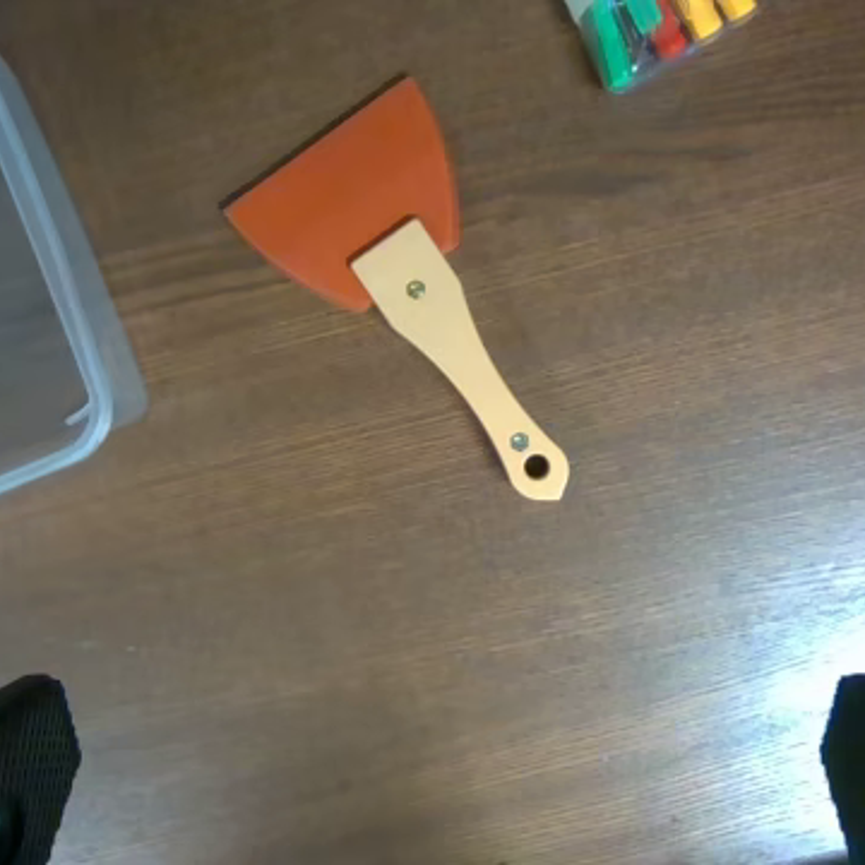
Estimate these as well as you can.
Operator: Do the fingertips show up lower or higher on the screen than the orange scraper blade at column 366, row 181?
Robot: The fingertips are lower in the shot.
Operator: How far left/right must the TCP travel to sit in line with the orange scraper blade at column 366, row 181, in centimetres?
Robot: That's 3.2 cm to the left.
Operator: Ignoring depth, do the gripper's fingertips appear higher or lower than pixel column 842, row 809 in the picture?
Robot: In the picture, the gripper's fingertips appear higher than pixel column 842, row 809.
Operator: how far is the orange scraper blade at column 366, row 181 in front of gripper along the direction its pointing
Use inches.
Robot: Still 10.6 in.
